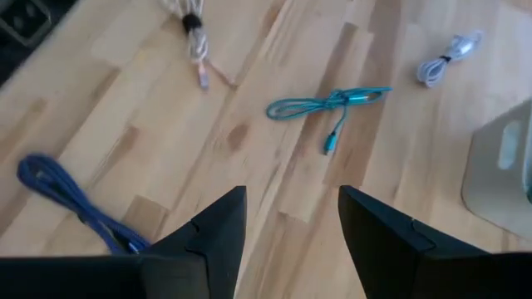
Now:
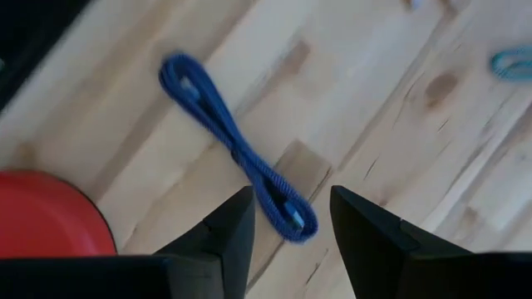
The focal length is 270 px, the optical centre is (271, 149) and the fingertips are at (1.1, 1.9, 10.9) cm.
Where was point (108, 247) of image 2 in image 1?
out of view
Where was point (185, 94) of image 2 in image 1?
[40, 183]
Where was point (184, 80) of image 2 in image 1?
[39, 172]
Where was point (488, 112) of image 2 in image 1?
[274, 143]
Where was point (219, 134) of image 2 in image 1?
[70, 206]
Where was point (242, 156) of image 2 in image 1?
[89, 217]
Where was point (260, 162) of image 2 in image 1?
[104, 218]
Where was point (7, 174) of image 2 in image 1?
out of view
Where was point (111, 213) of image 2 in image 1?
out of view
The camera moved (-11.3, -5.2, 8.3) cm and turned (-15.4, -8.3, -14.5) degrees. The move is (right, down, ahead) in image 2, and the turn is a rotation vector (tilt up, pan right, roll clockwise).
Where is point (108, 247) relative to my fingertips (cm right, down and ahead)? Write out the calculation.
In image 1: out of view, so can't triangulate
Depth ≈ 19.4 cm
Right of the camera ≈ -11.9 cm
Down from the camera ≈ 7.2 cm
Offset = (right, down, depth) - fingertips = (-11.9, 7.2, 19.4) - (1.1, 1.9, 10.9) = (-13.0, 5.3, 8.5) cm
Between the fingers? no
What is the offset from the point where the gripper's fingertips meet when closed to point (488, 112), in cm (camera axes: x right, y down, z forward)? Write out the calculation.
In image 1: (274, 143)
Lens distortion: small
Corrected for the turn = (274, 143) rotated by (15.4, 8.3, 14.5) degrees = (325, 74)
Shift in x = 325 - 488 = -163 px
Pixels from centre = 325 - 271 = 54 px
Depth = (focal length * move right - pixels from centre * move ahead) / shift = (270 * (-11.3) - 54 * 8.3) / (-163) = (-3051 - 448.2) / (-163) = -3499.2 / (-163) = 21.5 cm
Right of the camera ≈ 17.5 cm
Down from the camera ≈ -3.0 cm
Offset = (right, down, depth) - fingertips = (17.5, -3.0, 21.5) - (1.1, 1.9, 10.9) = (16.4, -4.9, 10.6) cm
Between the fingers? no
